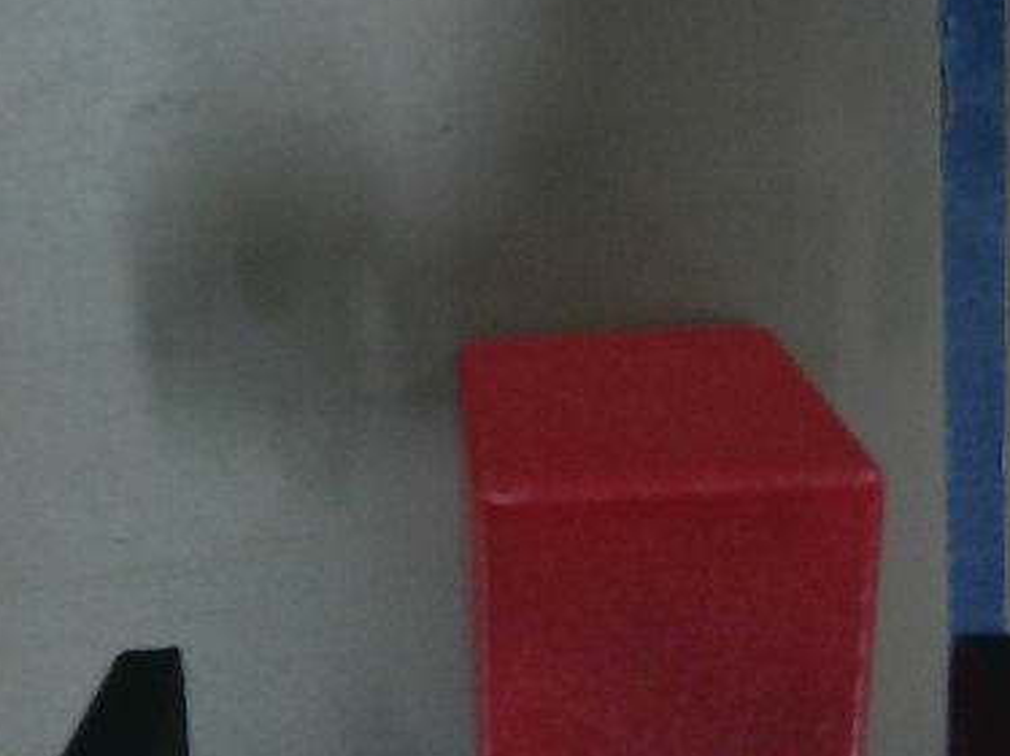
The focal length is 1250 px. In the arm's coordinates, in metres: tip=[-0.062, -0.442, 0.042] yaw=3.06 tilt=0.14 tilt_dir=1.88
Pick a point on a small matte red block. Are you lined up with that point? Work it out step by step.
Small matte red block: at (679, 506)
Going straight down, the gripper lands at: (558, 669)
Error right in the picture ≈ 0.013 m
Error up in the picture ≈ 0.026 m
Picture right, in the arm's axes = (cos(yaw), sin(yaw)) = (cos(3.06), sin(3.06)) = (-0.997, 0.082)
Picture up, in the arm's axes = (-sin(yaw), cos(yaw)) = (-0.082, -0.997)
Move = error right * picture right + error up * picture up = 0.013 * (-0.997, 0.082) + 0.026 * (-0.082, -0.997) = (-0.015, -0.025) m
New position = tip + move = (-0.062, -0.442) + (-0.015, -0.025) = (-0.077, -0.467) m
Distance to move = sqrt((-0.015)^2 + (-0.025)^2) = 0.029 m
Lined up (within 0.02 m)? 0.029 >= 0.02, so no
